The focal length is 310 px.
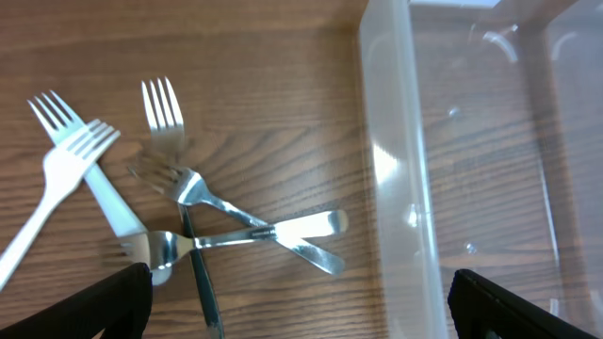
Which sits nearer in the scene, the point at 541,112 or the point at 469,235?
the point at 469,235

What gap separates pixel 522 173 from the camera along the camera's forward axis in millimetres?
276

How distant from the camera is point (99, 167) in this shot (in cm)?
22.9

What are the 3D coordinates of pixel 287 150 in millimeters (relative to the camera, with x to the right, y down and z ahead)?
(-12, -17, 250)

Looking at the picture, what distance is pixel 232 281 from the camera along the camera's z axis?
0.755 feet

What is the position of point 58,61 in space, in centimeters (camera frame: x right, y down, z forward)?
(-19.0, -8.5, 23.6)

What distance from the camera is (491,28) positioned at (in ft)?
0.958

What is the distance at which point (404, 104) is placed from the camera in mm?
167

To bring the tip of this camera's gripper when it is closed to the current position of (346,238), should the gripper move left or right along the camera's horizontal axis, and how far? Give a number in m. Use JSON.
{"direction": "right", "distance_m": 0.036}

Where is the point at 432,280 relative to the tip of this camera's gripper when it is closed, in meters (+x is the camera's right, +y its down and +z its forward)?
(0.065, 0.020, 0.055)

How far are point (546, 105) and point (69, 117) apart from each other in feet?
1.360

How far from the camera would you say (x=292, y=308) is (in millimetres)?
233

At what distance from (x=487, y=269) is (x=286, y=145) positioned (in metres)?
0.200

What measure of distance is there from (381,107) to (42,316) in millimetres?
238

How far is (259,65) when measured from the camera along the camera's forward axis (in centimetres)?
25.7

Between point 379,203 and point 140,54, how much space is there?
0.229 meters

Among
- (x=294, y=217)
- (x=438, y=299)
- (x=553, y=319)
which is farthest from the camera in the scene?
(x=294, y=217)

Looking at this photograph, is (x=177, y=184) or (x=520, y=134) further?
(x=520, y=134)

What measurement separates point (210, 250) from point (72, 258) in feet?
0.319

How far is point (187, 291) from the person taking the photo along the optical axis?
22.5 centimetres

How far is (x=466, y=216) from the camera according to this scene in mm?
263

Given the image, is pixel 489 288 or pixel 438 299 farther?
pixel 438 299

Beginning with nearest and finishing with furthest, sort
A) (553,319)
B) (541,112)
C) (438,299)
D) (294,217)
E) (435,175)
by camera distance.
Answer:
(553,319) → (438,299) → (294,217) → (435,175) → (541,112)

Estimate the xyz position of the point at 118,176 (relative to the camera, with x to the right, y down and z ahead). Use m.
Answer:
(-0.139, 0.004, 0.230)

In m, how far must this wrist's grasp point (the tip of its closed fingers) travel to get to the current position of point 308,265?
0.150

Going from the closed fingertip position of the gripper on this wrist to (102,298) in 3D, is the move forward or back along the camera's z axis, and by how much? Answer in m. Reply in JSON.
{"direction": "back", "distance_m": 0.023}

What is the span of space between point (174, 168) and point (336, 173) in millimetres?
128
